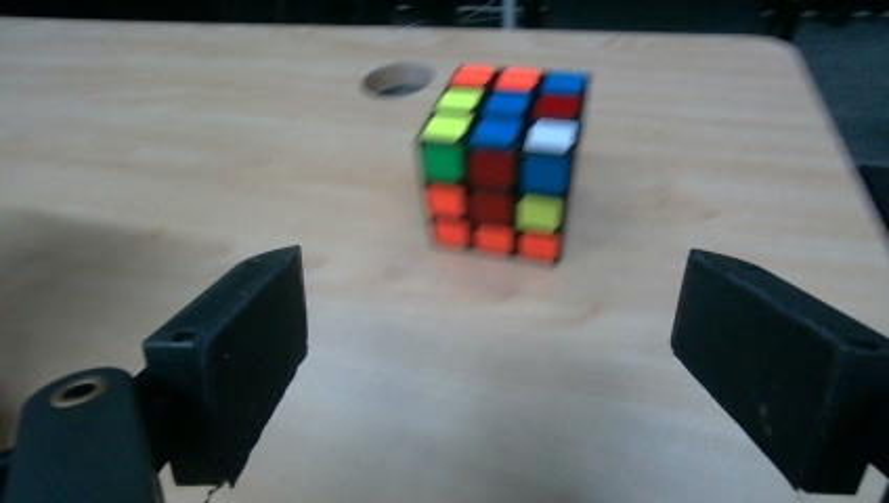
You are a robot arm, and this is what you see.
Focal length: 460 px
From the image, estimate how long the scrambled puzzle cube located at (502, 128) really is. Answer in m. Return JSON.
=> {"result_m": 0.078}
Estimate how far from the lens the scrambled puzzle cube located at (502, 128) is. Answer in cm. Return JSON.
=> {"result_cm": 16.6}
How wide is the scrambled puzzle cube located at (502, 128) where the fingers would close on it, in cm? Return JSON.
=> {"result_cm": 5.5}
